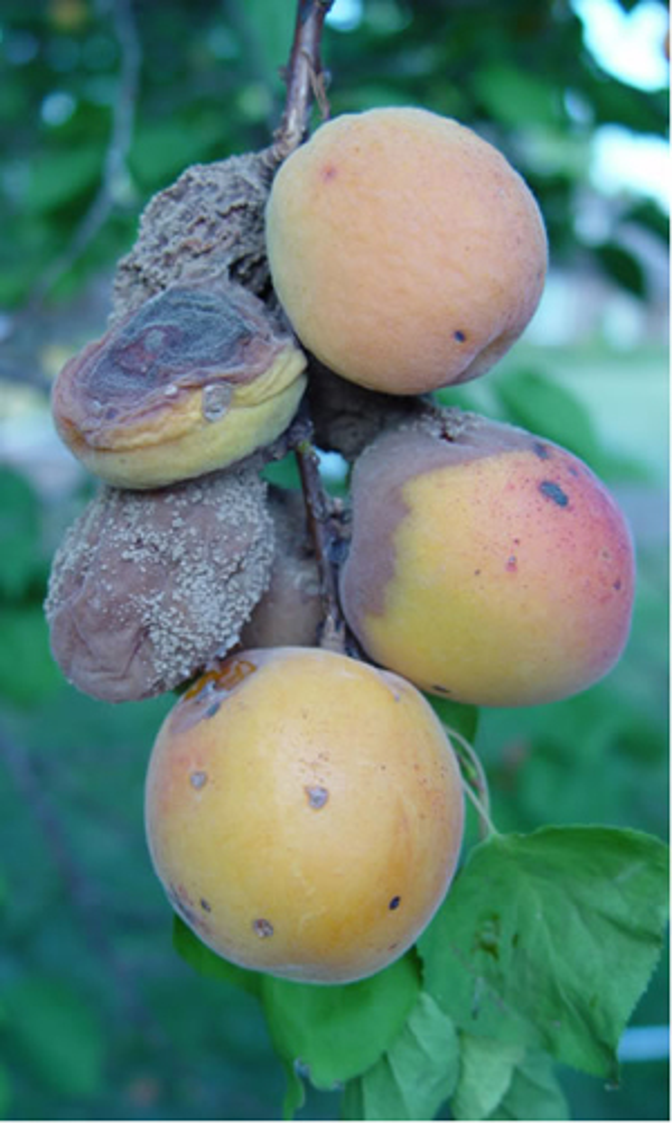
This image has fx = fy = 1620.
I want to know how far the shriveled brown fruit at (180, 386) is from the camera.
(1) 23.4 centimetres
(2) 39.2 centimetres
(1)
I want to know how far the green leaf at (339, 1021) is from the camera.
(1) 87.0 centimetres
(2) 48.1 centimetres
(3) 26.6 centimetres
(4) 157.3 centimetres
(3)
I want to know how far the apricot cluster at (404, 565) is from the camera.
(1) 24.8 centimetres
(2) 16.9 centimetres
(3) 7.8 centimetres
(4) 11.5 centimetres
(1)
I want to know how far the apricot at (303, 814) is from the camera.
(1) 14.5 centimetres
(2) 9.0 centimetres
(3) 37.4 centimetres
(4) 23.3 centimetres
(4)
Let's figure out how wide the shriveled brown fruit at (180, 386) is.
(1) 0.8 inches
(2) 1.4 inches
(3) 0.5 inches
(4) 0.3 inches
(2)
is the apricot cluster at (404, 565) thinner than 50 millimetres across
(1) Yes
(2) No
(2)
